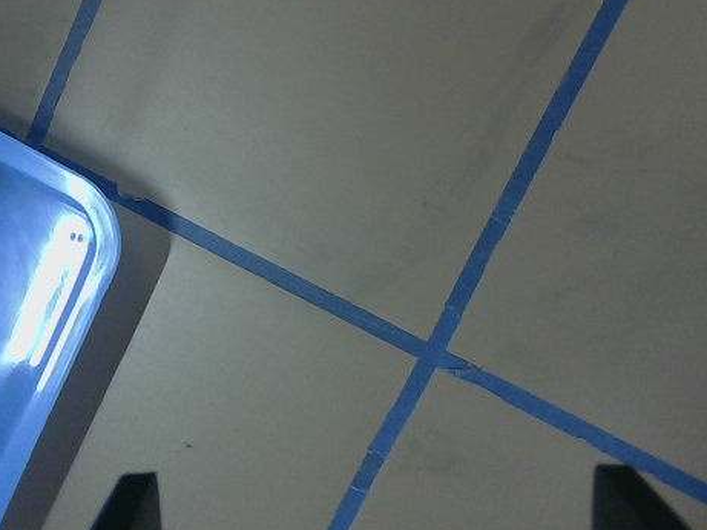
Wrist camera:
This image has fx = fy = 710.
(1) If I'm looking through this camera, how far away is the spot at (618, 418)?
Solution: The spot at (618, 418) sits about 36.7 cm away.
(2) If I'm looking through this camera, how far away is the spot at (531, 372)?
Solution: The spot at (531, 372) sits about 36.9 cm away.
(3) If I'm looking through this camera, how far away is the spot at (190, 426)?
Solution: The spot at (190, 426) sits about 39.5 cm away.
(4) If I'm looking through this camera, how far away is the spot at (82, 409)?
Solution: The spot at (82, 409) sits about 40.2 cm away.
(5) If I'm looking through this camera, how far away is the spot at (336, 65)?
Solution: The spot at (336, 65) sits about 35.7 cm away.
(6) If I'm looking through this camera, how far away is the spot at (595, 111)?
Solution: The spot at (595, 111) sits about 34.6 cm away.
